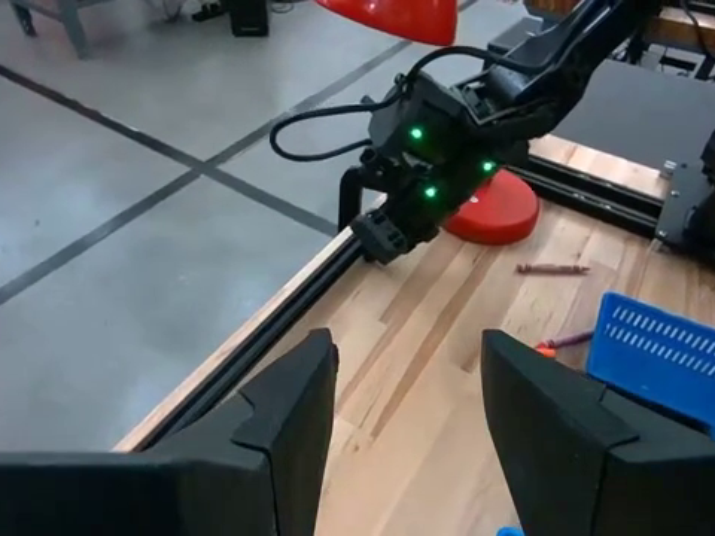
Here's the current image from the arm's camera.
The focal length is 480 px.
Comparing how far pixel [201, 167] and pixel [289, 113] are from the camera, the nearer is pixel [201, 167].
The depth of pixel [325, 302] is 0.55 meters.
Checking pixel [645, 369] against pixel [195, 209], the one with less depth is pixel [645, 369].
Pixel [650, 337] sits 0.49 meters from the camera.
